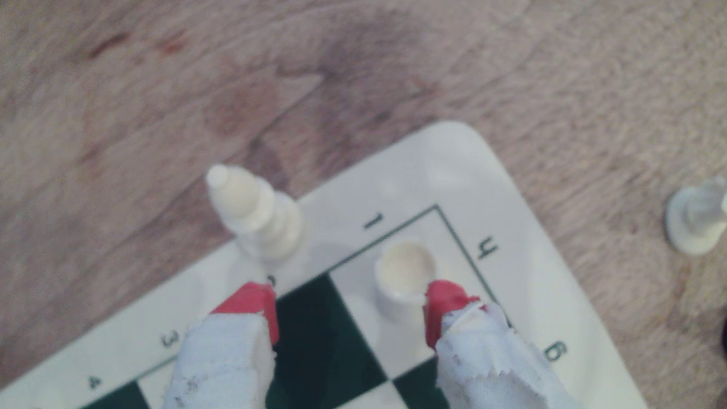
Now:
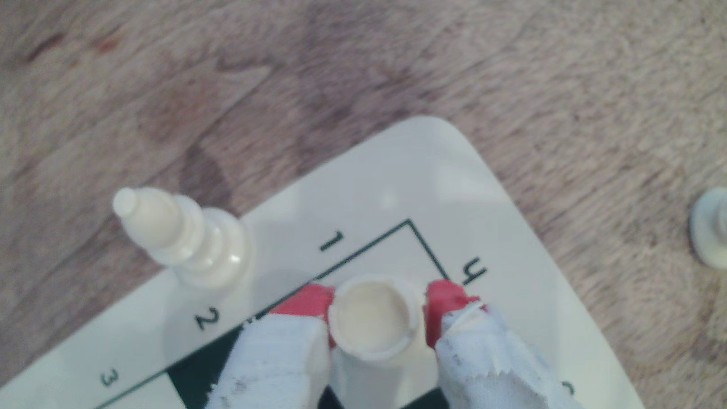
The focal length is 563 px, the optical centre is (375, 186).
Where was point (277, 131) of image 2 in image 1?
[329, 129]
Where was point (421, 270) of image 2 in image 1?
[445, 245]
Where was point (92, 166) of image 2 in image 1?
[160, 153]
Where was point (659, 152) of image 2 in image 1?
[641, 156]
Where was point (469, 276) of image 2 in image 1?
[483, 251]
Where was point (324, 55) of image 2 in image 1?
[368, 68]
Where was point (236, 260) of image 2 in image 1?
[293, 234]
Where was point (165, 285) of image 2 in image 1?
[229, 256]
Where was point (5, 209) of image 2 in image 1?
[69, 189]
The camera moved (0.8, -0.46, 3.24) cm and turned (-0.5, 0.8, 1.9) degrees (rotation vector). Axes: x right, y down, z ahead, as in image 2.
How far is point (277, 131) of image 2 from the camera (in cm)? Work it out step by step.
In image 1: (329, 129)
Lens distortion: small
With the camera's turn undone = (329, 129) rotated by (0.5, -0.8, -1.9) degrees = (319, 126)
Shift in x = 319 − 277 = 42 px
Pixels from centre = 319 − 375 = -56 px
Depth = (focal length × move right − pixels from centre × move ahead) ÷ shift = (563 × 0.8 − (-56) × 3.24) ÷ 42 = (450.4 − (-181.44)) ÷ 42 = 631.84 ÷ 42 = 15.0 cm
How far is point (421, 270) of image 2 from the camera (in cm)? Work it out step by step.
In image 1: (445, 245)
Lens distortion: small
With the camera's turn undone = (445, 245) rotated by (0.5, -0.8, -1.9) degrees = (439, 238)
Shift in y = 238 − 270 = -32 px
Pixels from centre = 238 − 186 = 52 px
Depth = (focal length × move down − pixels from centre × move ahead) ÷ shift = (563 × (-0.46) − 52 × 3.24) ÷ (-32) = (-258.98 − 168.48) ÷ (-32) = -427.46 ÷ (-32) = 13.4 cm
